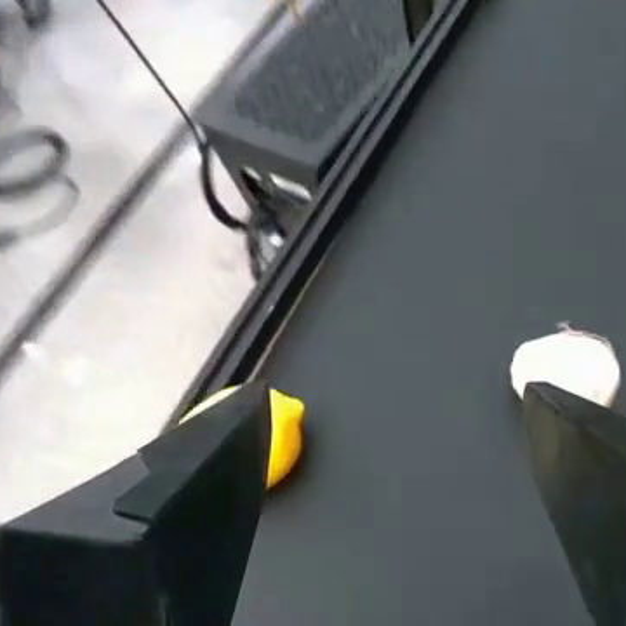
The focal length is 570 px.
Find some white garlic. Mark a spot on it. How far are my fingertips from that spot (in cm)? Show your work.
Where the fingertips would meet: pixel (403, 417), depth ≈ 11.0 cm
White garlic: pixel (567, 359), depth ≈ 25.4 cm
Ahead = object depth − fingertip depth = 25.4 − 11.0 = 14.4 cm
Right of the fingertips ≈ 8.8 cm
Down from the fingertips ≈ -0.1 cm
Distance = √(ahead² + right² + down²) = √(14.4² + 8.8² + (-0.1)²) = 16.9 cm
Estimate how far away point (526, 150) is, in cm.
36.3
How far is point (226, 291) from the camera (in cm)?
144.3
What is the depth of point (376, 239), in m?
0.356
